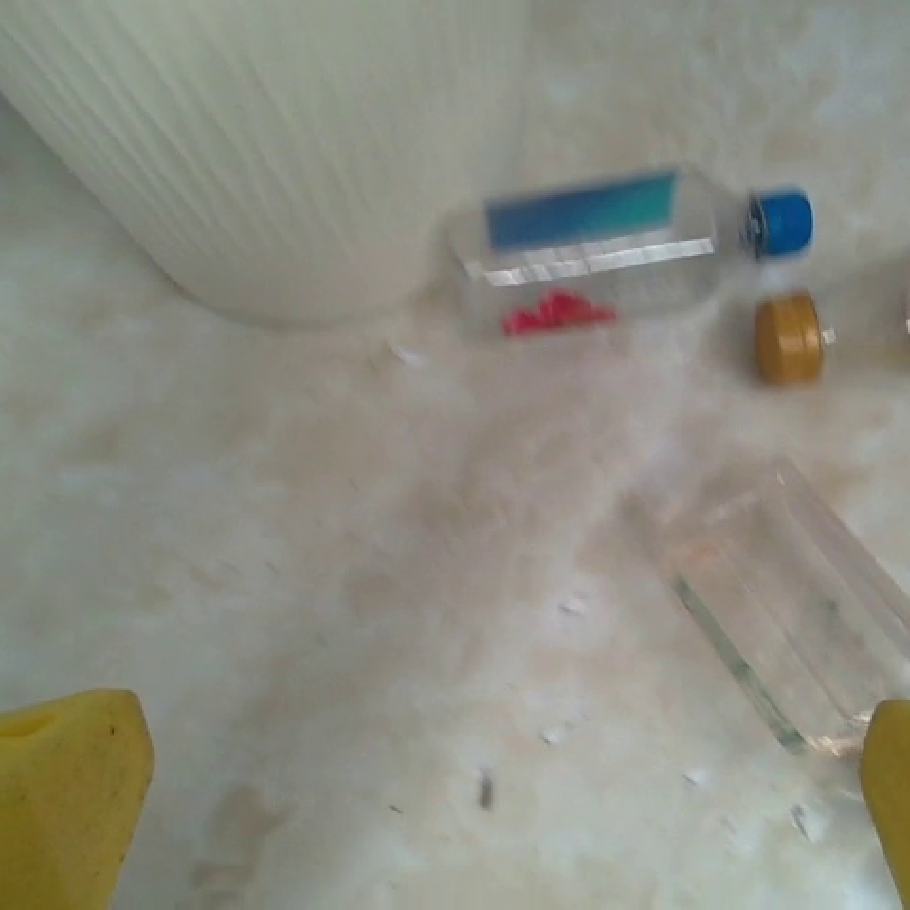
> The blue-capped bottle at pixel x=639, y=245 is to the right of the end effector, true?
Yep.
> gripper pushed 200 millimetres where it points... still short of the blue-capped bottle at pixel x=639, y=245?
Yep.
